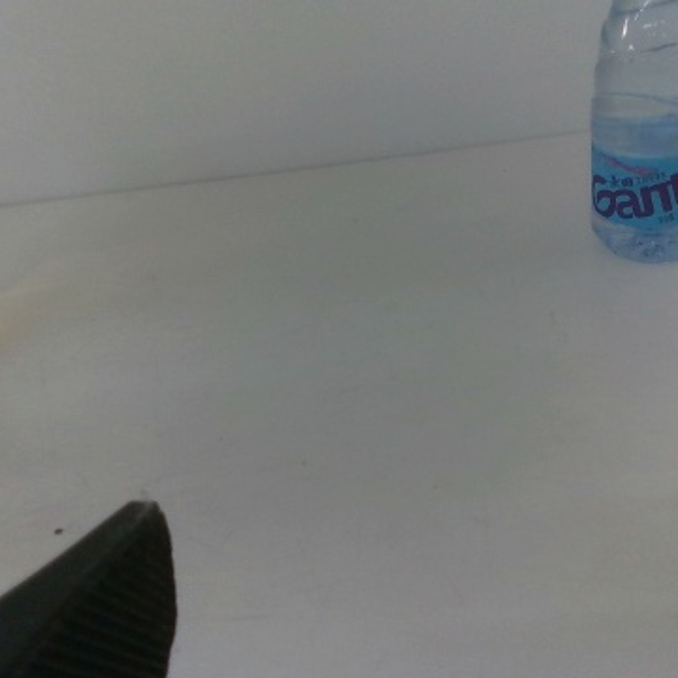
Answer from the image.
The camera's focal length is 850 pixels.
> What left-right shift would put the TCP in line with the bottle at (660, 66)?
Options: 122 mm to the left | 122 mm to the right
122 mm to the right
> With 690 mm more along my pointing direction, would I still be short of the bottle at (660, 66)?
Options: Yes | No
No
> As seen by the hand camera, should the hand move up or down to line up on the bottle at (660, 66)?
Options: down | up
up
